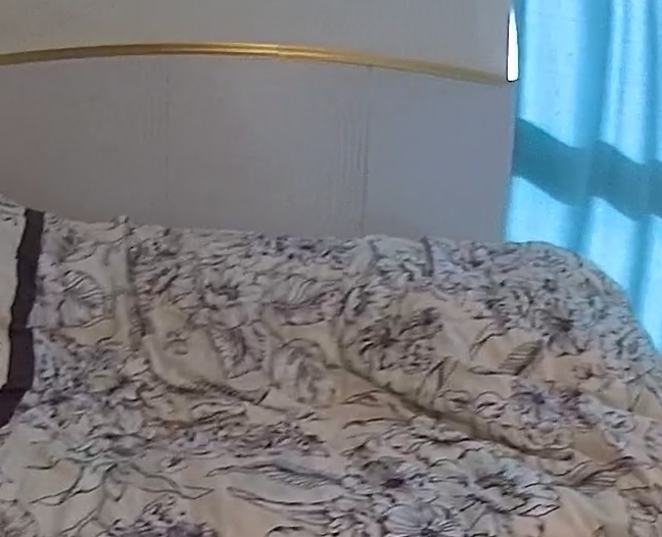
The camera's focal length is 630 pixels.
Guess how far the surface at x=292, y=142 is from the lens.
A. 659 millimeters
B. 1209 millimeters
B. 1209 millimeters

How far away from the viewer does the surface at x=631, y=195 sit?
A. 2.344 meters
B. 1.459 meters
B. 1.459 meters

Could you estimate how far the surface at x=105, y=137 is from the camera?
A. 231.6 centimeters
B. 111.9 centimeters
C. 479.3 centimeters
B. 111.9 centimeters

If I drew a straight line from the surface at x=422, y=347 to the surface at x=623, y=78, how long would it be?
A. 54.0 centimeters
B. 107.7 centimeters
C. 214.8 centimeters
B. 107.7 centimeters

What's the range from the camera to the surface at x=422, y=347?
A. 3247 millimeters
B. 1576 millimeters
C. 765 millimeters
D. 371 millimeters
C. 765 millimeters

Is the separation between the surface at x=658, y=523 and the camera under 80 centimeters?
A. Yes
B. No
A. Yes

